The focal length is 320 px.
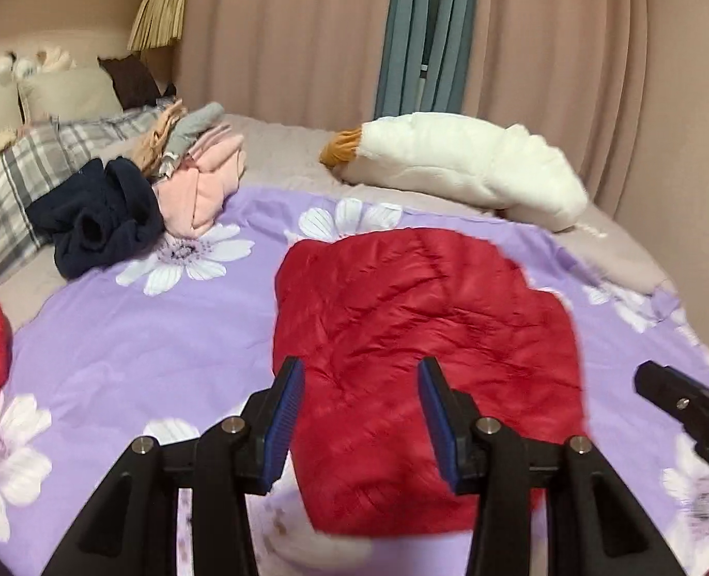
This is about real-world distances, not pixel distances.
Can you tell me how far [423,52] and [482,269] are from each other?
1204mm

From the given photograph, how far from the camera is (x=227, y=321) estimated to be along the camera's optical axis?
36.9 cm

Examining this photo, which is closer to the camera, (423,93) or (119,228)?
(119,228)

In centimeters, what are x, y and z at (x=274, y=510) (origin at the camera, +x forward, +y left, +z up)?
(19.1, 6.1, -16.6)

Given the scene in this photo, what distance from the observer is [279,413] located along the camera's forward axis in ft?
0.280

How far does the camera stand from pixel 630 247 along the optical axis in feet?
1.897

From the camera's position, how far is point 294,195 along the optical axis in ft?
1.973

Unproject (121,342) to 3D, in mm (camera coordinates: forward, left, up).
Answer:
(308, 285, -67)

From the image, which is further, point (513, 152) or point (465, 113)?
point (465, 113)

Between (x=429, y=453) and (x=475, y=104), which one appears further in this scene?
(x=475, y=104)

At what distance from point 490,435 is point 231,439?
0.222 feet

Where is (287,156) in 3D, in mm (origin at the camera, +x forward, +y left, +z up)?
(827, 190, 369)

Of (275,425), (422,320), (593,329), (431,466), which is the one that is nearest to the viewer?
(275,425)

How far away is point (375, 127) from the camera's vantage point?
1.954 feet

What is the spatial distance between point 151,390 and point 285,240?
0.346m

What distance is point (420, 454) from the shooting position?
0.504 feet

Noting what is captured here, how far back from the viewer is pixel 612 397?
275mm

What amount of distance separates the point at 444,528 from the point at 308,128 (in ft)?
4.524

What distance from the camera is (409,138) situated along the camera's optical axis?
1.949 feet

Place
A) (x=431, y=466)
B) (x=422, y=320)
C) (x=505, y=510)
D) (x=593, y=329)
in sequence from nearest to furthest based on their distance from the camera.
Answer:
(x=505, y=510) < (x=431, y=466) < (x=422, y=320) < (x=593, y=329)

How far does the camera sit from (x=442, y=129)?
0.583 metres

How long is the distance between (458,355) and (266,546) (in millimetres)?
195

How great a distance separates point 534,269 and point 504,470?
54.7 cm
